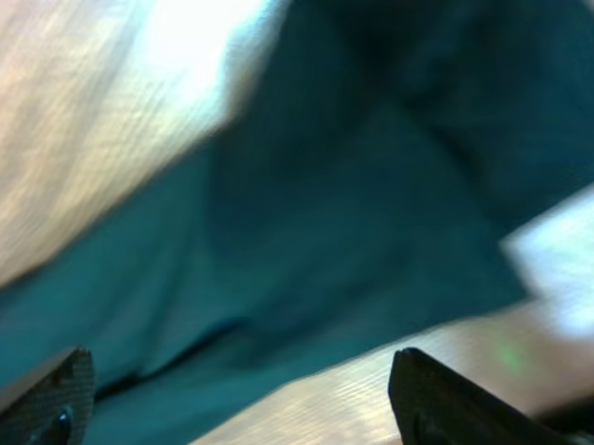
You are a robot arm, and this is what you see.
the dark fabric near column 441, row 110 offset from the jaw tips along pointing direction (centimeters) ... 8.2
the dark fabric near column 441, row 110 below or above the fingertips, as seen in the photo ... above
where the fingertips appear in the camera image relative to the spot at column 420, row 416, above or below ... above
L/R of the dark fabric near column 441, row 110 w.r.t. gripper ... right
